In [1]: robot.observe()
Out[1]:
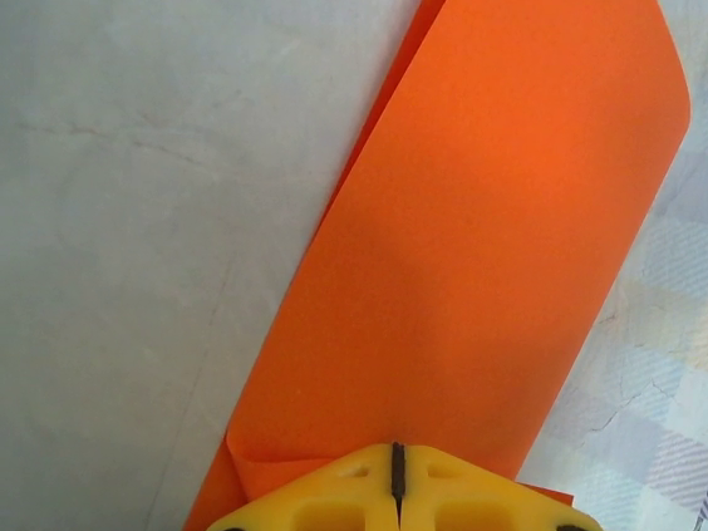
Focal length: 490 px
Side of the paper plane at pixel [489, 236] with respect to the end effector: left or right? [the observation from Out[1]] The answer is right.
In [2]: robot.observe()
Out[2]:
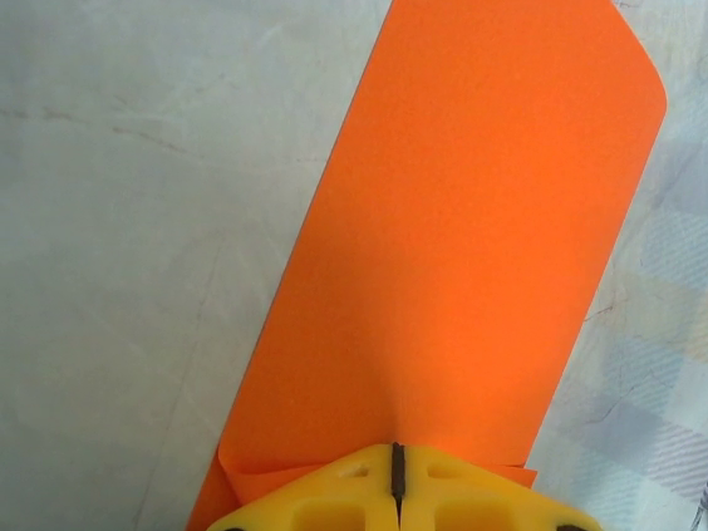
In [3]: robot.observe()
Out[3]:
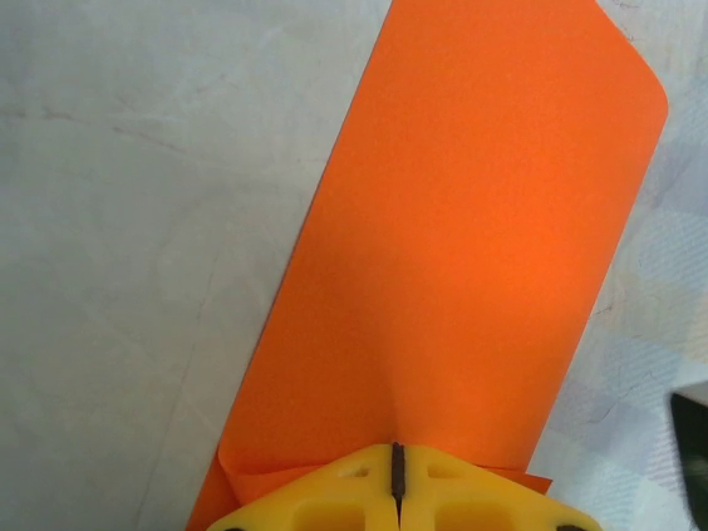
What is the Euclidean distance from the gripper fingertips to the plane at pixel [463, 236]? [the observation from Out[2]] 4.6 cm from the fingertips.
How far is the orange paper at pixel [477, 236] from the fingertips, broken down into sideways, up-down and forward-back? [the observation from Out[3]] Move the gripper 1.5 cm to the right, 4.0 cm up and 2.0 cm forward.
